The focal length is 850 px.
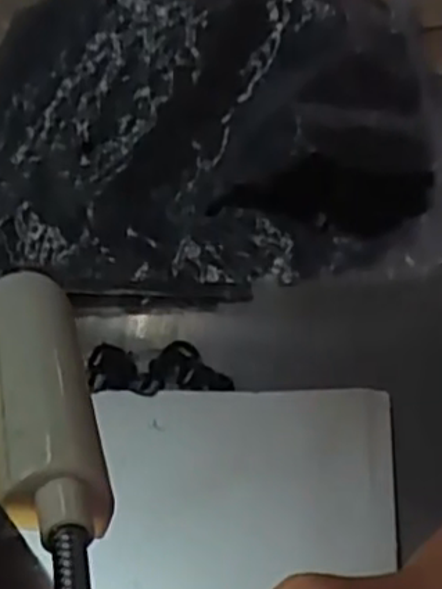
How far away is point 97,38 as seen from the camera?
553 mm

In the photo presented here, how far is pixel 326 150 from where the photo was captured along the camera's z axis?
1.491ft

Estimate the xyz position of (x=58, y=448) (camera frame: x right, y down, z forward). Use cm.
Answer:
(-3.1, 3.0, 16.4)

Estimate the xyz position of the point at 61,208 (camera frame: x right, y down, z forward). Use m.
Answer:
(-0.085, -0.045, 0.478)

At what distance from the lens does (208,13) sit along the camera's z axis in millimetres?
583

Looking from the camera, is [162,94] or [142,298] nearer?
[142,298]

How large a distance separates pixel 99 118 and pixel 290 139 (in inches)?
4.65

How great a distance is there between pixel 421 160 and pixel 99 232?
0.597 ft

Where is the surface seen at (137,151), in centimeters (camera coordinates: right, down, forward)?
(-4.6, -8.0, 50.3)

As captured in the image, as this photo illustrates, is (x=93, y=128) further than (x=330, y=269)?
Yes

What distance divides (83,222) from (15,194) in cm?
4.0

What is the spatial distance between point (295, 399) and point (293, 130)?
5.84 inches

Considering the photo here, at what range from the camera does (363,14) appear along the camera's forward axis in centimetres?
60.3

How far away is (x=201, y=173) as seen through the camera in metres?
0.497

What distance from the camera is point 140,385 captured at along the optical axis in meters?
0.446

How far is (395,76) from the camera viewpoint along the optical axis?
0.554 metres

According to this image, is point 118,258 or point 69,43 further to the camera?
point 69,43

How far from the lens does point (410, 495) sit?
24.24 inches

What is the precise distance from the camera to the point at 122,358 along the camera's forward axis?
45.3 cm

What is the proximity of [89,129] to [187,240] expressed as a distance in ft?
0.303

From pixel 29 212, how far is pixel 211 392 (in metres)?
0.141
